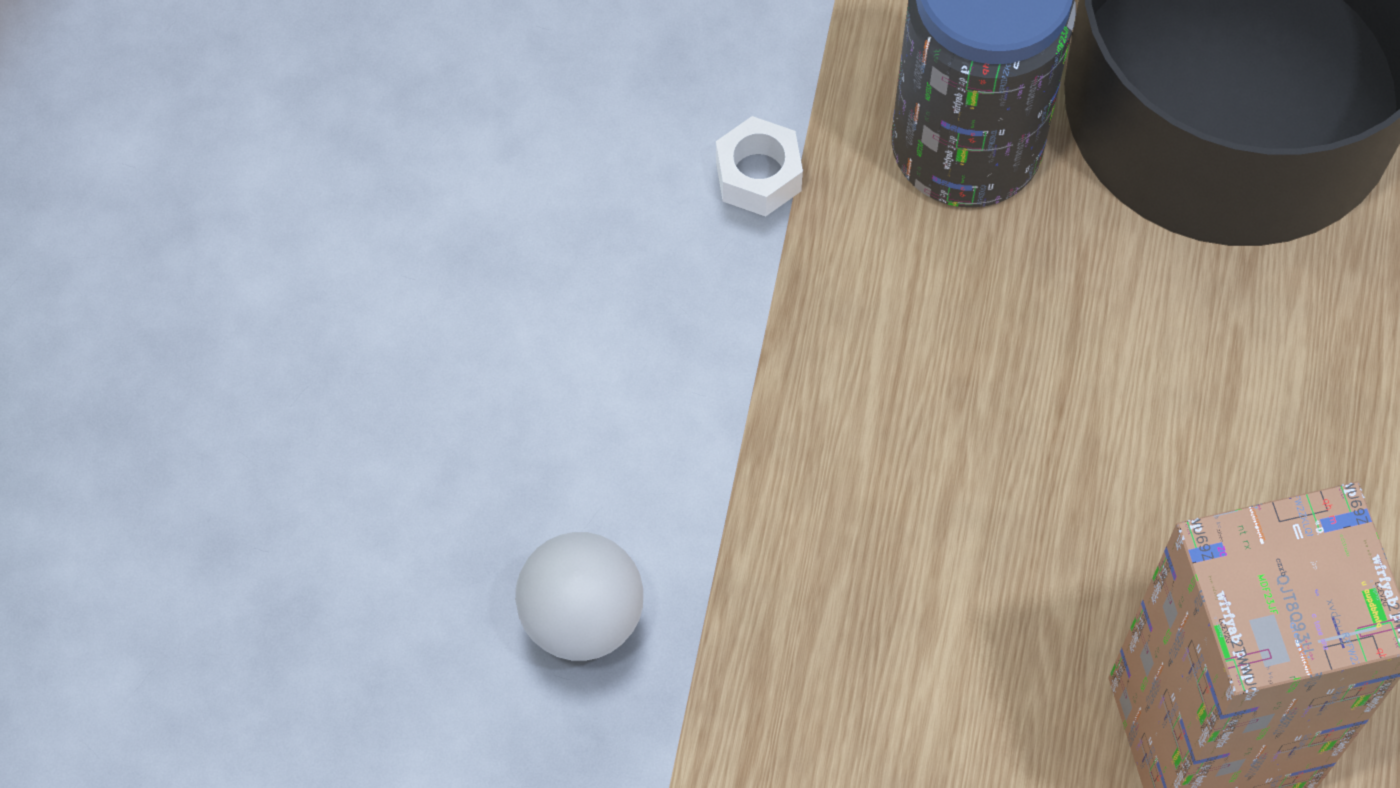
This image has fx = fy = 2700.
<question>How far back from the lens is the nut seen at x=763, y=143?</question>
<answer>about 51.4 inches</answer>
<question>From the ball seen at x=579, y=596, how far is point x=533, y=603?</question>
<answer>about 0.9 inches</answer>
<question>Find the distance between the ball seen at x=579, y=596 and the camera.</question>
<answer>about 45.9 inches</answer>
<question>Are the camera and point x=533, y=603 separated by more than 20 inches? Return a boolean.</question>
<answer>true</answer>
